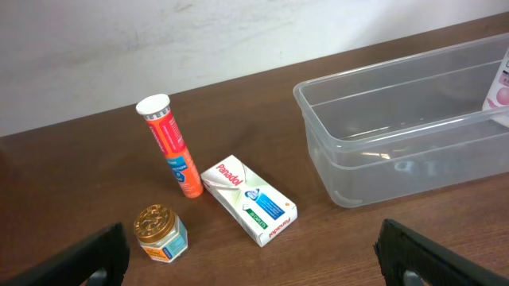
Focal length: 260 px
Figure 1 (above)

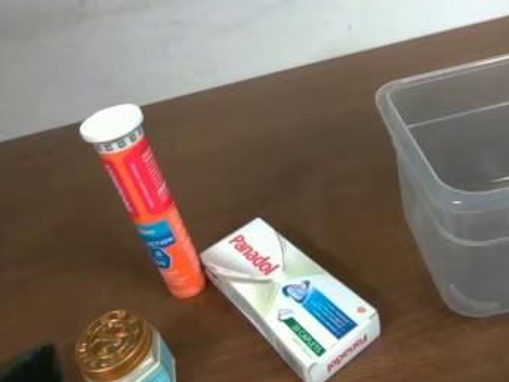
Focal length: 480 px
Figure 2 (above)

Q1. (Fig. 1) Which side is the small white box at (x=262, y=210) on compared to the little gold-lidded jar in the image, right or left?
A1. Right.

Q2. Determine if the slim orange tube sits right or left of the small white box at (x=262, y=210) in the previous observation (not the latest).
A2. Left.

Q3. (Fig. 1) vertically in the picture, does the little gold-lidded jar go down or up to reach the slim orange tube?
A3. Up.

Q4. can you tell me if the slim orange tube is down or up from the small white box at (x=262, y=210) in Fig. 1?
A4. Up.

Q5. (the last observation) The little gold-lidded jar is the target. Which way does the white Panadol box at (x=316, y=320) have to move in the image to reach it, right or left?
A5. Left.

